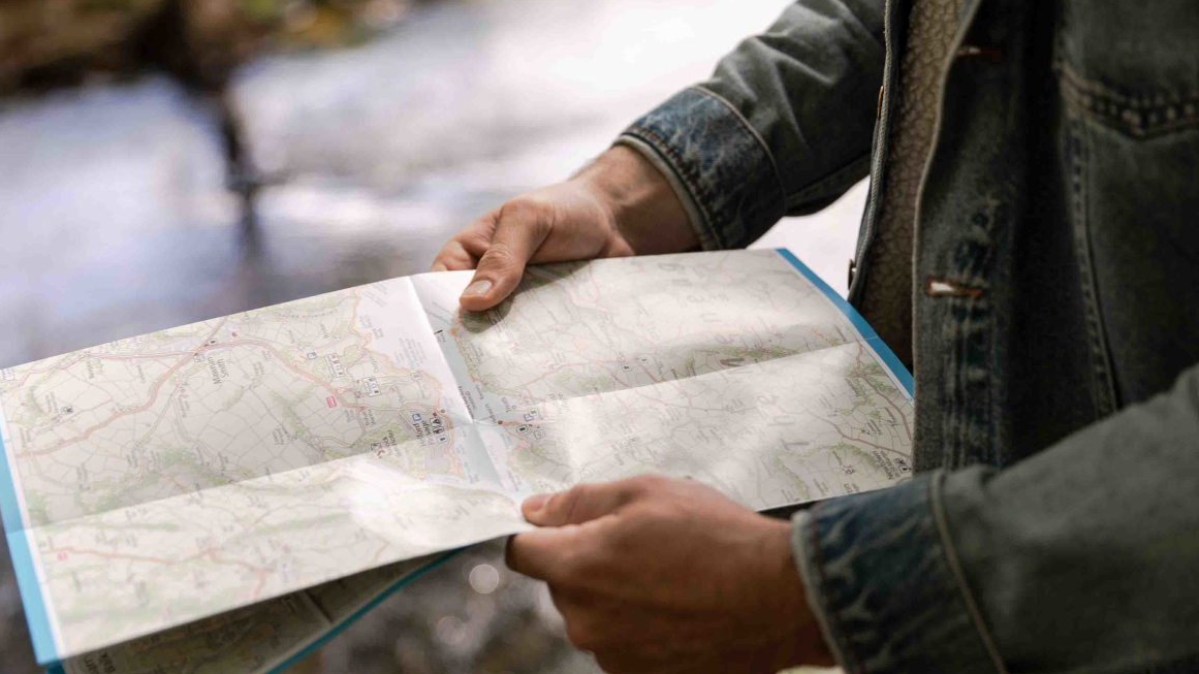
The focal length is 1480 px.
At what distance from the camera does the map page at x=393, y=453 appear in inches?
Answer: 28.5 inches
